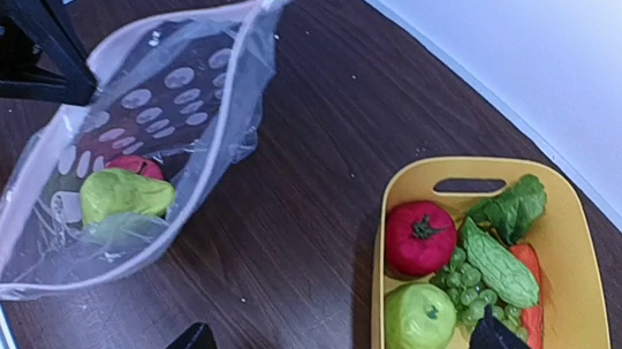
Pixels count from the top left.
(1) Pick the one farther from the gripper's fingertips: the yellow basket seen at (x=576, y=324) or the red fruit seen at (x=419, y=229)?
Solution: the yellow basket
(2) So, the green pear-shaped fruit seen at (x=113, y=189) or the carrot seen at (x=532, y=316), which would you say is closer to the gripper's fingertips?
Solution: the green pear-shaped fruit
